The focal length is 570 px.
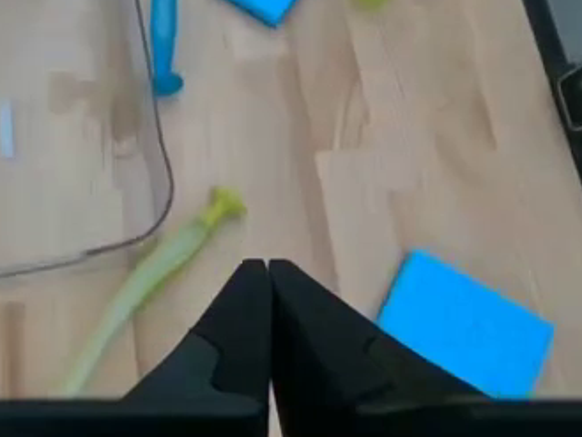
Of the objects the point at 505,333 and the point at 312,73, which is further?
the point at 312,73

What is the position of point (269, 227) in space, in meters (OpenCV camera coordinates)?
(-0.016, 0.006, 0.395)

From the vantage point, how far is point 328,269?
0.396 meters

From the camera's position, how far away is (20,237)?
1.182ft

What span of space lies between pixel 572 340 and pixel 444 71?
0.211 metres

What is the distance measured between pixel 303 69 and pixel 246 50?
4.5 centimetres

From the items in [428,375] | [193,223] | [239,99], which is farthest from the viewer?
[239,99]

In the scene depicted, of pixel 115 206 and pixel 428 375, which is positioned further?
pixel 115 206

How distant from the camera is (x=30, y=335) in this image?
34.8cm

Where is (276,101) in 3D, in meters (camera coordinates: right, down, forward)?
(-0.011, -0.086, 0.418)

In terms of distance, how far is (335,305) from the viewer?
8.6 cm

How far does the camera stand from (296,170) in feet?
1.339

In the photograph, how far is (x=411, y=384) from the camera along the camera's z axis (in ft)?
0.210

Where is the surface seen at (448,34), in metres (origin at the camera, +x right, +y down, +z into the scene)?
(0.122, -0.145, 0.460)

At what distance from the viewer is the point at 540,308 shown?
419 millimetres

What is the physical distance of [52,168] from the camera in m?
0.375

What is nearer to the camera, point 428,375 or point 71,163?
point 428,375

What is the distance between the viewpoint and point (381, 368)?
6.7 cm

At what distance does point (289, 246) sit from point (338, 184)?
5.8cm

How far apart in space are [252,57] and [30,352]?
257mm

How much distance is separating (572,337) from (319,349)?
0.398 metres

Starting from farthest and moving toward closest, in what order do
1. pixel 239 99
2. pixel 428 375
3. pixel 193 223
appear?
1. pixel 239 99
2. pixel 193 223
3. pixel 428 375

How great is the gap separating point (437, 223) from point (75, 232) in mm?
251
